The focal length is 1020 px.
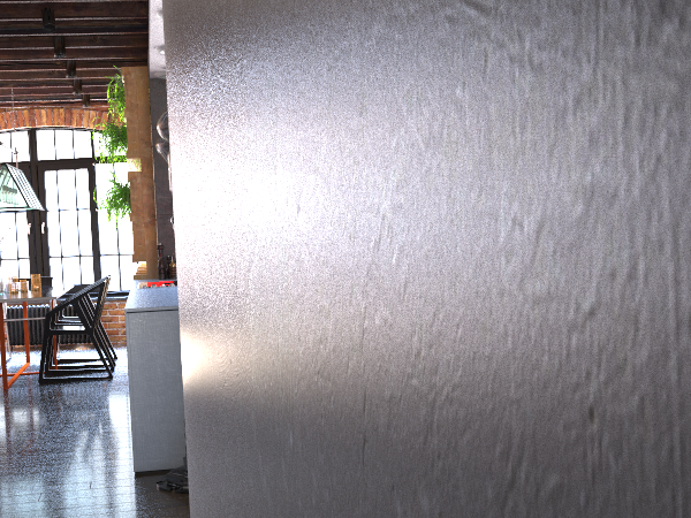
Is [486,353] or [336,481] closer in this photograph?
[486,353]

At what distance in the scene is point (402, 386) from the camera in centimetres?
32

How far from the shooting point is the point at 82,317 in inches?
331

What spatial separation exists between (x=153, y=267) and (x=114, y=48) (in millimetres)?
1762

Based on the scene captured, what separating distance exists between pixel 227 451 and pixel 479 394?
954mm

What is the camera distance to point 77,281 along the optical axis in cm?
4718

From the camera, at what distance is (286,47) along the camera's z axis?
1.71 feet

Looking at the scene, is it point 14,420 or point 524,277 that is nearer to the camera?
point 524,277

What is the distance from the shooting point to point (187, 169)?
1.85m

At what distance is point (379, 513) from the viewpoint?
1.17ft

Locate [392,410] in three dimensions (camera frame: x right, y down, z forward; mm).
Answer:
(15, 49, 330)

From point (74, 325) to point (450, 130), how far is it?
29.4 ft

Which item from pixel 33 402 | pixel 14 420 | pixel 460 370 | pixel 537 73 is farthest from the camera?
pixel 33 402

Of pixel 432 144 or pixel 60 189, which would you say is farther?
pixel 60 189

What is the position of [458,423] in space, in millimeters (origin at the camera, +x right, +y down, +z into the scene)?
(29, 41, 258)

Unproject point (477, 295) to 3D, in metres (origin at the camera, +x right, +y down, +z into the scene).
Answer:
(0.03, 0.01, 0.24)

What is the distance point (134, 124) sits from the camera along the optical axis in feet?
26.5

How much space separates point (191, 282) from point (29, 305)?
964cm

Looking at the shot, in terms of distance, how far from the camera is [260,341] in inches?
28.6

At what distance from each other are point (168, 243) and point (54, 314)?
1528 millimetres

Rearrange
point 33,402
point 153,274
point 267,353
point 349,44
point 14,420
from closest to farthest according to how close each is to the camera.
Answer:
point 349,44 → point 267,353 → point 14,420 → point 33,402 → point 153,274

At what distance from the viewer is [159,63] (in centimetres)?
730

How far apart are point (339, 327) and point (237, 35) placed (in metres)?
0.41
